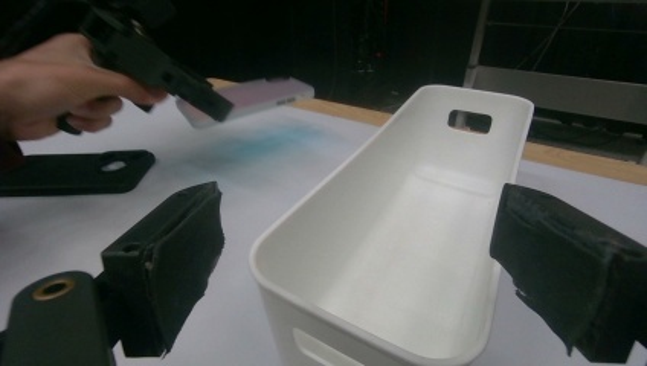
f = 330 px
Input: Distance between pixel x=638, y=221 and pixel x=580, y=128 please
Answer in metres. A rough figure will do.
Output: 1.94
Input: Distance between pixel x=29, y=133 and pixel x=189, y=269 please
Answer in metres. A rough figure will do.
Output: 0.28
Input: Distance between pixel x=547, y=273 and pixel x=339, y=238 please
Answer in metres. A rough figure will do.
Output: 0.16
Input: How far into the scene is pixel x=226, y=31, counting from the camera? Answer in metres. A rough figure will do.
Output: 1.54
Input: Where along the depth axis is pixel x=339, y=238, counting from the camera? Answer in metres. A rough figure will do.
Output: 0.23
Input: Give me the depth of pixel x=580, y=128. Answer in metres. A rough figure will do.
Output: 1.82
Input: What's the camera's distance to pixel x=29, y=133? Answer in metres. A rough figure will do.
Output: 0.26
